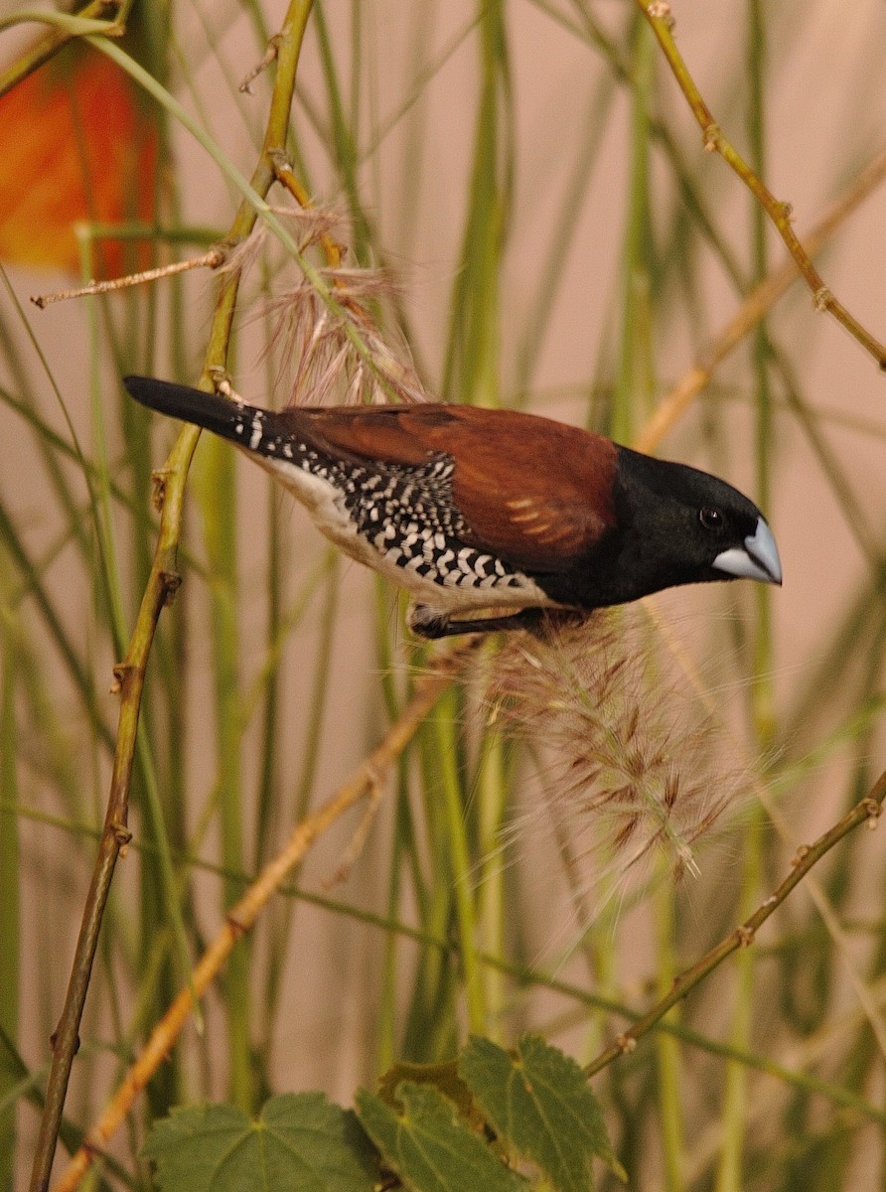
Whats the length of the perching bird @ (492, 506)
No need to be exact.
Approximately 95 millimetres.
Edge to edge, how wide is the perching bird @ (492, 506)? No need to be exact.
Approximately 32 millimetres.
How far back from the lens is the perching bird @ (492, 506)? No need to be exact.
Approximately 261 millimetres.
